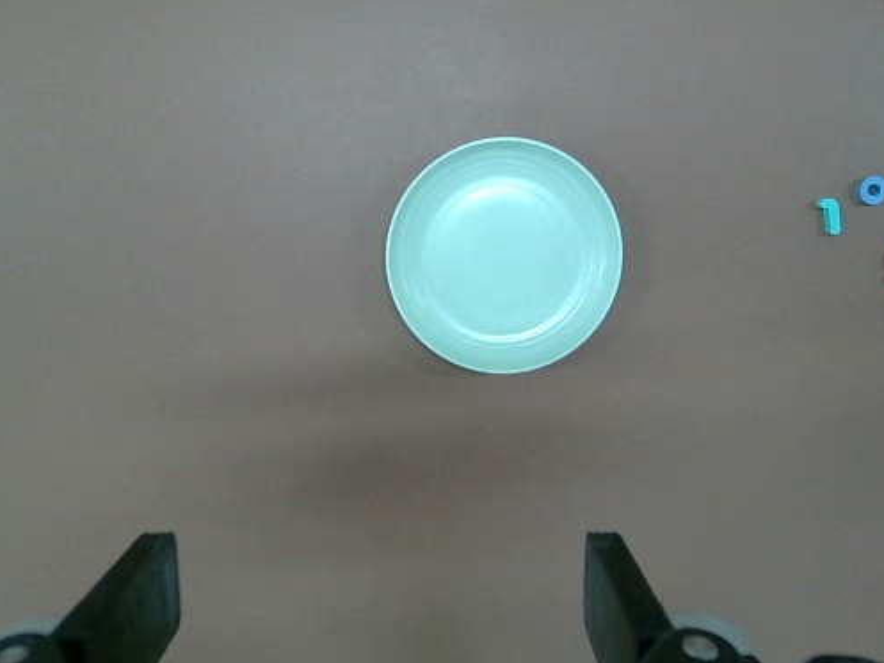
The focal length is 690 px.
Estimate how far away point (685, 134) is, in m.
0.591
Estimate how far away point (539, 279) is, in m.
0.595
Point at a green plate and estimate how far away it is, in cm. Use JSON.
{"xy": [504, 279], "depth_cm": 59.5}
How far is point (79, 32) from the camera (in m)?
0.569
